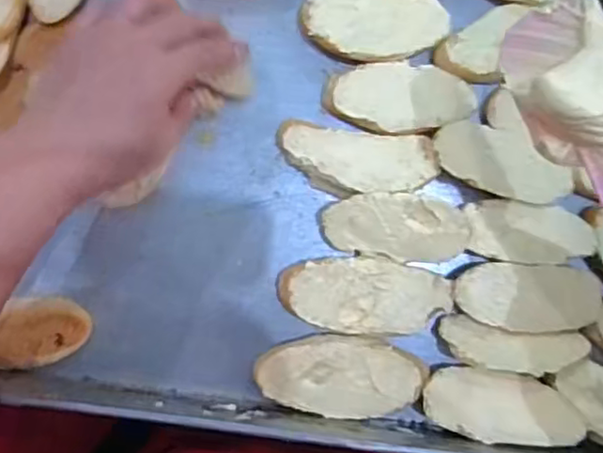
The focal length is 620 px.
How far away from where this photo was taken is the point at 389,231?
1.240 feet

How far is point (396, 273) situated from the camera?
0.38 meters

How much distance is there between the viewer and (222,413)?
1.176ft

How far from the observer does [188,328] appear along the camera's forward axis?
1.283 feet

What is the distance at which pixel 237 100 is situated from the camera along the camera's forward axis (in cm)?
38.9

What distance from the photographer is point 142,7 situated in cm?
33.1

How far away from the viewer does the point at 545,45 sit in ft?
0.88

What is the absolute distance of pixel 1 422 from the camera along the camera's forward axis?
40.5cm

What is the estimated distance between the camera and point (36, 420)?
40.3 cm

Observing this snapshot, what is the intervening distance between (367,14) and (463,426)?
0.25m

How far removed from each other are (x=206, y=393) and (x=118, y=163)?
0.16 meters

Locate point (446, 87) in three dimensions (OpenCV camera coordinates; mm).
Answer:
(90, -88, 384)

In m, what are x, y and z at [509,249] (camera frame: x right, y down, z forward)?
(0.123, 0.012, 0.381)

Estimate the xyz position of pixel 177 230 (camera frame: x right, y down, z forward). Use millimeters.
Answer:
(-79, 2, 390)

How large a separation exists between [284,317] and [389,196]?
99mm

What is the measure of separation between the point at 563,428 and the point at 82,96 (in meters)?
0.32

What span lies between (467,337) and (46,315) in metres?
0.25

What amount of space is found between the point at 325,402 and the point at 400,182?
0.14 meters
